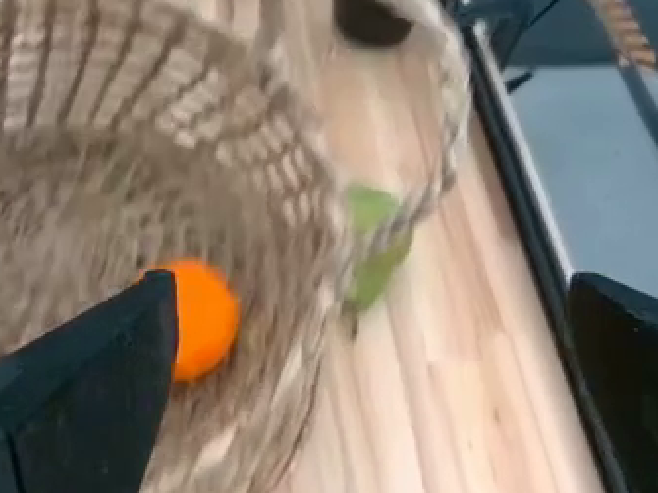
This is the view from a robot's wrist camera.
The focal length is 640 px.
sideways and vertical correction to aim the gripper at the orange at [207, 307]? Left: 8.7 cm, down: 16.5 cm
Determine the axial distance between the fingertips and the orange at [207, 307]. About 26.6 cm
